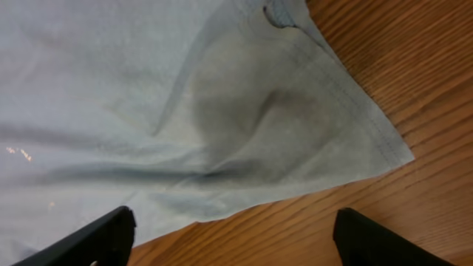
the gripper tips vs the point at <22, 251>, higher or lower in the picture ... Higher.
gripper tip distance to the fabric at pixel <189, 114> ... 4in.
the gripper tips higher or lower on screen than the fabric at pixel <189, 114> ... Lower.
